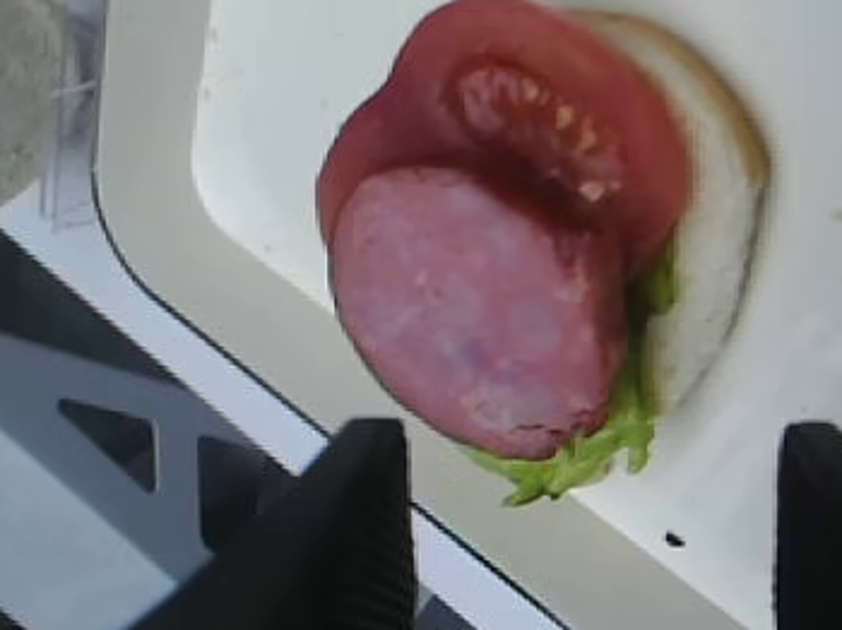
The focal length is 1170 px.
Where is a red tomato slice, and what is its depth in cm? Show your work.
Location: (501, 87)
Opposite edges: (362, 108), (686, 149)
Apparent size = √((686 - 362)² + (149 - 108)²) = 327 px
True size ≈ 6.4 cm
Depth = focal length · true size / apparent size = 1170 · 6.4 / 327 = 22.9 cm
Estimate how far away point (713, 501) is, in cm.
26.5
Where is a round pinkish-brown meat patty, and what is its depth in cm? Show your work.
Location: (479, 304)
Opposite edges: (332, 246), (614, 376)
Apparent size = √((614 - 332)² + (376 - 246)²) = 311 px
True size ≈ 6.2 cm
Depth = focal length · true size / apparent size = 1170 · 6.2 / 311 = 23.3 cm
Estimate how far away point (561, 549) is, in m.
0.281
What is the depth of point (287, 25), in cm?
28.8
